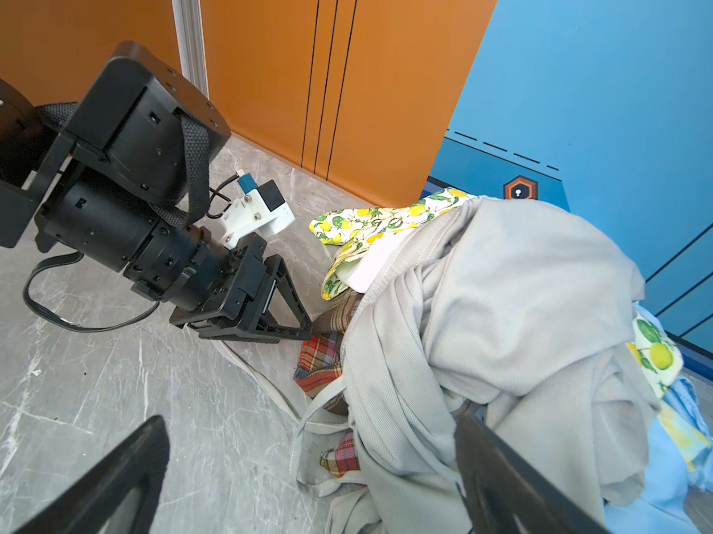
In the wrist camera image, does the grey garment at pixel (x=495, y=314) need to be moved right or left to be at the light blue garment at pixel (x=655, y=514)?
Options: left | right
right

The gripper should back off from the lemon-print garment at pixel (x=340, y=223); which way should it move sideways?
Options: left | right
left

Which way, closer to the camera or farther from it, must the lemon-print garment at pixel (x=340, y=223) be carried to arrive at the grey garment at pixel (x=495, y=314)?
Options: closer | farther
closer

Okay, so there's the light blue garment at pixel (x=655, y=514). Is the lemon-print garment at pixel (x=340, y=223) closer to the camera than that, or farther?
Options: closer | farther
farther

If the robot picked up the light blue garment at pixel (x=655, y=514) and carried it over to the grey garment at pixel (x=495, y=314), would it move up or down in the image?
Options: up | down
up

